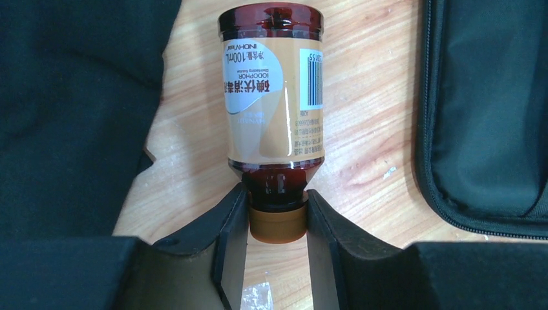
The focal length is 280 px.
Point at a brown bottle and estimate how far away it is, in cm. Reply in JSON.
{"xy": [271, 31], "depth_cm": 10.3}
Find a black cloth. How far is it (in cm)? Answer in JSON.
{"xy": [83, 48], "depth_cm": 10.9}
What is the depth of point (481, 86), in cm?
14.8
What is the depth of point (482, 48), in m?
0.14
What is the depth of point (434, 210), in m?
0.17
